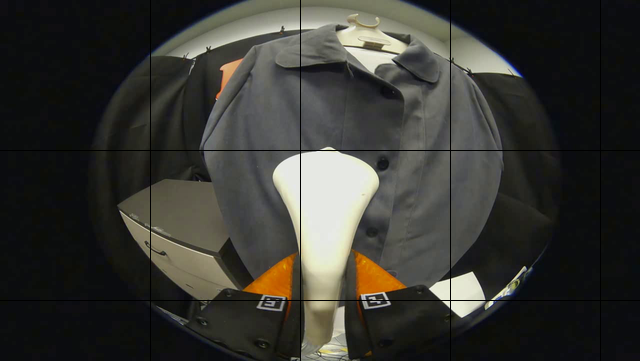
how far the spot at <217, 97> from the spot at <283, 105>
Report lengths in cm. Around 94.5 centimeters
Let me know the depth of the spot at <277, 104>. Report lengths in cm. Around 17.2 centimeters
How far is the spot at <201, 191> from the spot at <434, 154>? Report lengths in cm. Around 60.0 centimeters
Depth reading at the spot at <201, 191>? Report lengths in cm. Around 41.4 centimeters
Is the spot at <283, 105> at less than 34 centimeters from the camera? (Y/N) Y
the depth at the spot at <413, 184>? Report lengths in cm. Around 17.6 centimeters
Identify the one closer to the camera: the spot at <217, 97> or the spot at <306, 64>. The spot at <306, 64>
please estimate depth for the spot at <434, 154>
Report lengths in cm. Around 17.1 centimeters
